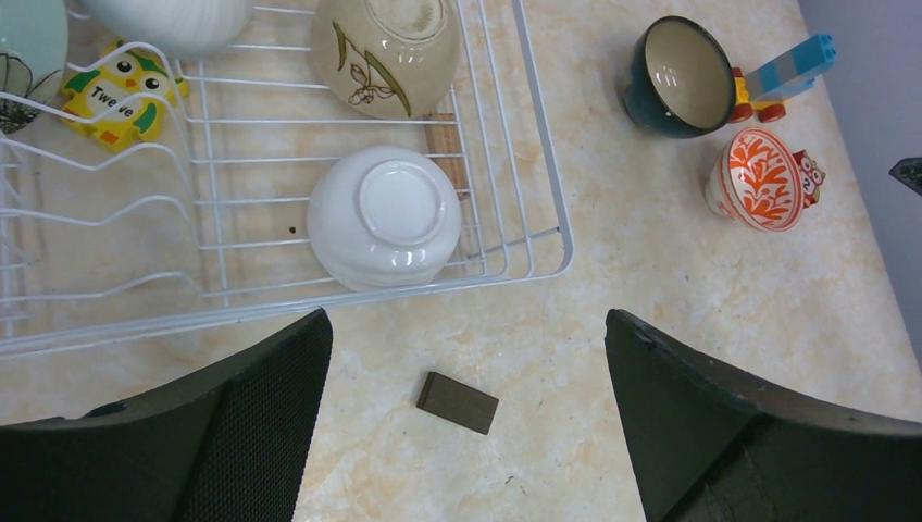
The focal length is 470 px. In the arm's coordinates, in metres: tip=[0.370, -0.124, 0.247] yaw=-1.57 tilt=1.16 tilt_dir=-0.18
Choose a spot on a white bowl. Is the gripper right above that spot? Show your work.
White bowl: at (382, 209)
Spot straight below the gripper: (355, 358)
Error right in the picture ≈ -0.002 m
Error up in the picture ≈ 0.090 m
Picture right, in the arm's axes = (cos(yaw), sin(yaw)) = (cos(-1.57), sin(-1.57)) = (0.001, -1.000)
Picture up, in the arm's axes = (-sin(yaw), cos(yaw)) = (1.000, 0.001)
Move = error right · picture right + error up · picture up = -0.002 · (0.001, -1.000) + 0.090 · (1.000, 0.001) = (0.090, 0.002) m
Target = tip + move = (0.370, -0.124) + (0.090, 0.002) = (0.460, -0.122) m
Length of the move = √(0.090² + 0.002²) = 0.090 m
Lined up (within 0.02 m)? 0.090 ≥ 0.02, so no
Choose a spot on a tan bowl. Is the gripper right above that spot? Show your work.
Tan bowl: at (385, 42)
Spot straight below the gripper: (355, 358)
Error right in the picture ≈ -0.008 m (measured in the arm's xy plane; from this camera angle, the point appears right of the landing spot)
Error up in the picture ≈ 0.205 m
Picture right, in the arm's axes = (cos(yaw), sin(yaw)) = (cos(-1.57), sin(-1.57)) = (0.001, -1.000)
Picture up, in the arm's axes = (-sin(yaw), cos(yaw)) = (1.000, 0.001)
Move = error right · picture right + error up · picture up = -0.008 · (0.001, -1.000) + 0.205 · (1.000, 0.001) = (0.205, 0.008) m
Target = tip + move = (0.370, -0.124) + (0.205, 0.008) = (0.575, -0.116) m
Length of the move = √(0.205² + 0.008²) = 0.205 m
Lined up (within 0.02 m)? 0.205 ≥ 0.02, so no
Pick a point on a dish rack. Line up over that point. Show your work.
Dish rack: at (154, 244)
Spot straight below the gripper: (355, 358)
Error right in the picture ≈ -0.141 m
Error up in the picture ≈ 0.073 m
Picture right, in the arm's axes = (cos(yaw), sin(yaw)) = (cos(-1.57), sin(-1.57)) = (0.001, -1.000)
Picture up, in the arm's axes = (-sin(yaw), cos(yaw)) = (1.000, 0.001)
Move = error right · picture right + error up · picture up = -0.141 · (0.001, -1.000) + 0.073 · (1.000, 0.001) = (0.073, 0.141) m
Target = tip + move = (0.370, -0.124) + (0.073, 0.141) = (0.443, 0.017) m
Length of the move = √(0.073² + 0.141²) = 0.159 m
Lined up to begin with (within 0.02 m)? 0.159 ≥ 0.02, so no
